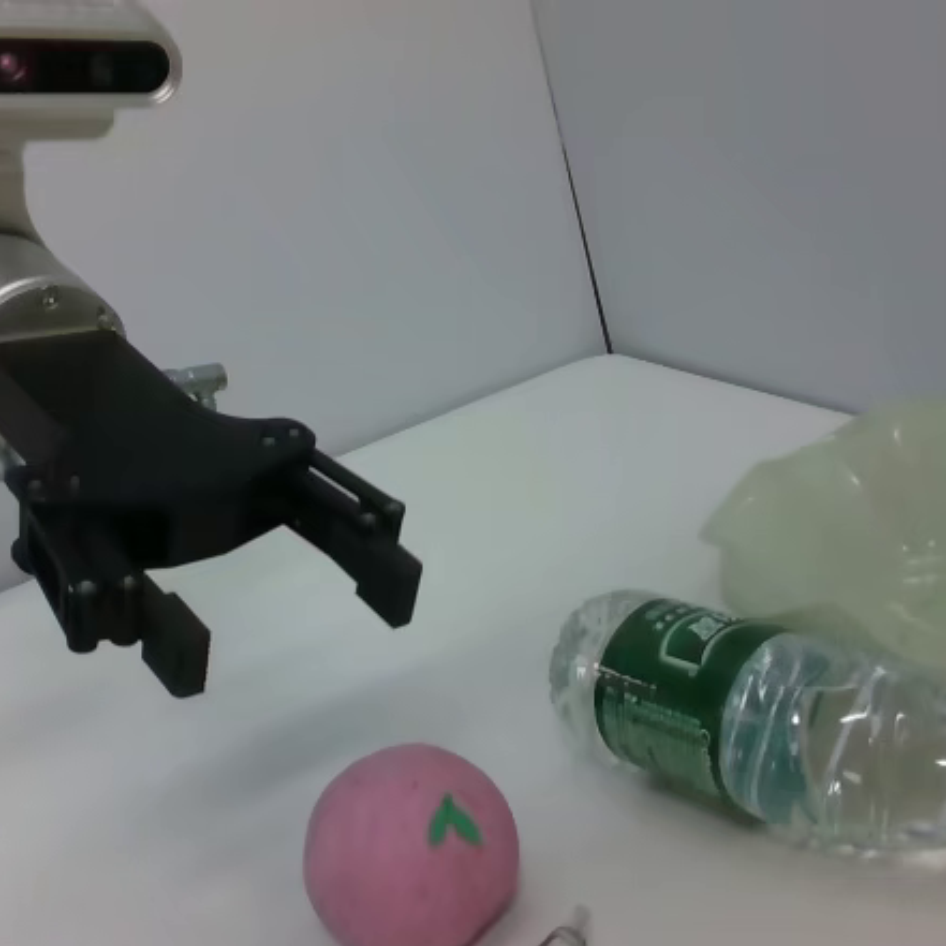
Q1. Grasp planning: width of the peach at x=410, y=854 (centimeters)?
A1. 6.8 cm

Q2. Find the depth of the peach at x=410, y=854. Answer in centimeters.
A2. 39.1 cm

